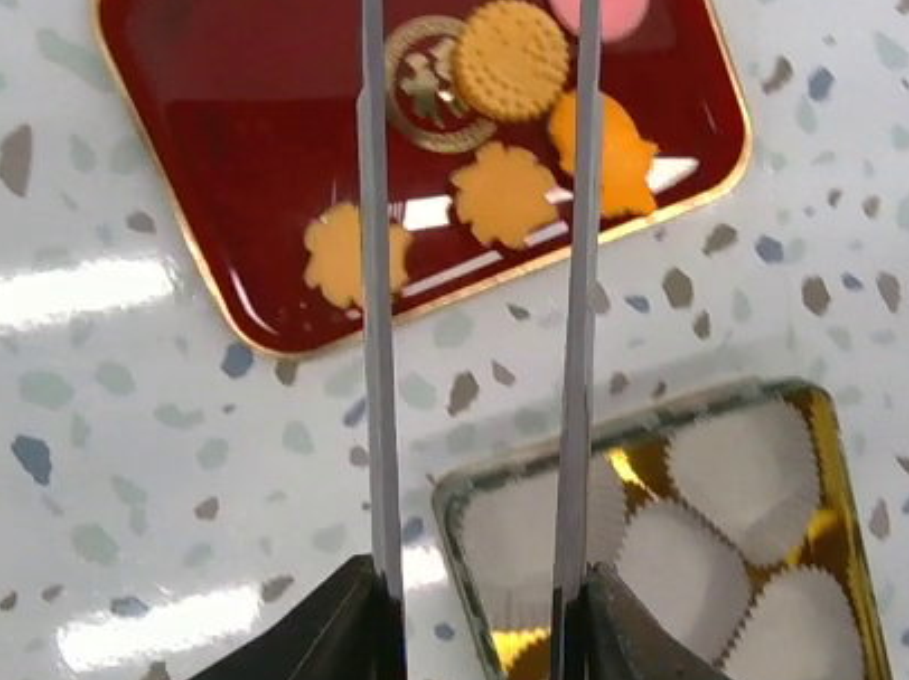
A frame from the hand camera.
Does this frame include the cookies?
Answer:
yes
